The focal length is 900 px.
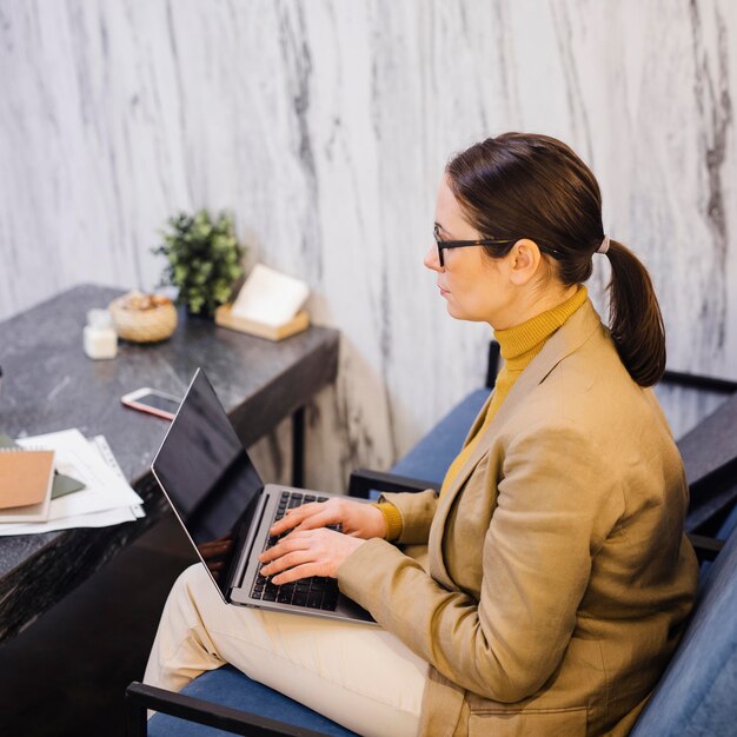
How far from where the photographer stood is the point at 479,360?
2268 mm

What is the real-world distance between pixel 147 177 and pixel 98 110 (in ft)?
0.72

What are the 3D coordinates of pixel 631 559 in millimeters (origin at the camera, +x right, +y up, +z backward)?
(321, -234, -1101)

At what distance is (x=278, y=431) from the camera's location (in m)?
2.58

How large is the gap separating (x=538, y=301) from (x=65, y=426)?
103 cm

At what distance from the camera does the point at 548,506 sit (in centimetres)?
102

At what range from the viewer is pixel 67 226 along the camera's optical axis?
2607 mm

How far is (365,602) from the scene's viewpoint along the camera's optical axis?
122cm

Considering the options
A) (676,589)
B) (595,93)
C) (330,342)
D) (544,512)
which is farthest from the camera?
(330,342)

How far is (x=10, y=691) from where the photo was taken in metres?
1.87

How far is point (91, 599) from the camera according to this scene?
7.16 ft

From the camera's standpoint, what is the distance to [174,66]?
229cm

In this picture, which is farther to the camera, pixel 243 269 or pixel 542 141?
pixel 243 269

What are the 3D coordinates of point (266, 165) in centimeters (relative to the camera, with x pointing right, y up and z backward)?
(-26, 52, -230)

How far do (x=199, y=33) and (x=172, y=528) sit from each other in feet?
4.30

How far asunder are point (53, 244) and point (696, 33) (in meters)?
1.82

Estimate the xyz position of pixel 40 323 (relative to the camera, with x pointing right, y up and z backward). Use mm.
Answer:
(-831, 115, -2285)

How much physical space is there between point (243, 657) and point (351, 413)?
1218 millimetres

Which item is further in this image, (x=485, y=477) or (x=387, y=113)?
(x=387, y=113)

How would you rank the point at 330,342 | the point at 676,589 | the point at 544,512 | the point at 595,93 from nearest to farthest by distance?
the point at 544,512 < the point at 676,589 < the point at 595,93 < the point at 330,342

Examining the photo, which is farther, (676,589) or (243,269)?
(243,269)

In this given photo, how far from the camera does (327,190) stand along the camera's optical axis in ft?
7.39

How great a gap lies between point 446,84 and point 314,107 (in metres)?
0.34
